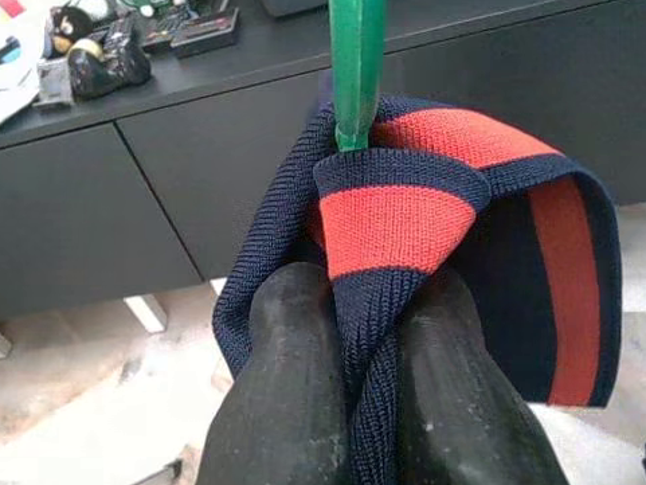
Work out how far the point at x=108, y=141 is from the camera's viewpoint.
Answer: ~27.5 in.
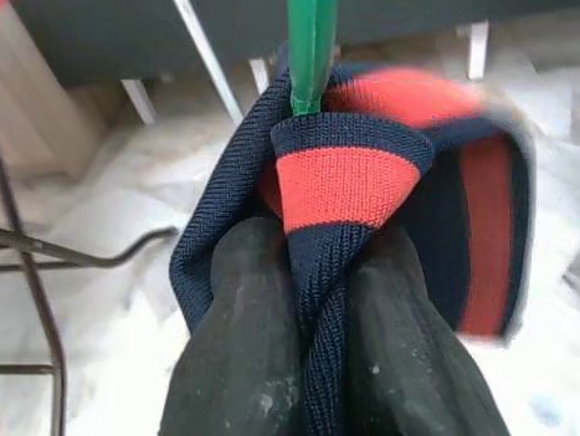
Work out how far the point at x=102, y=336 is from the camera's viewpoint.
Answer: ~40.1 in.
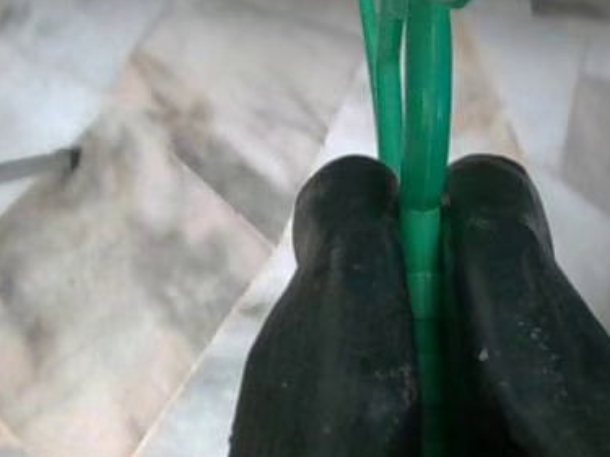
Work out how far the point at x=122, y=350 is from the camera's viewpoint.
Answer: ~29.6 in.
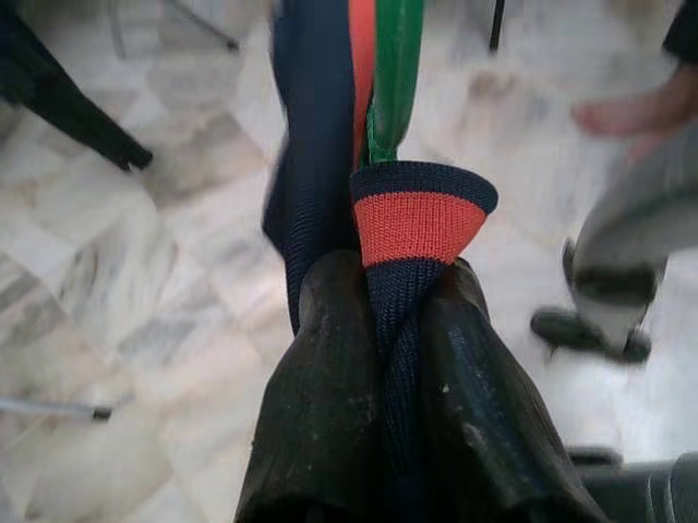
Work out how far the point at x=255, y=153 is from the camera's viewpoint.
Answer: ~44.0 in.
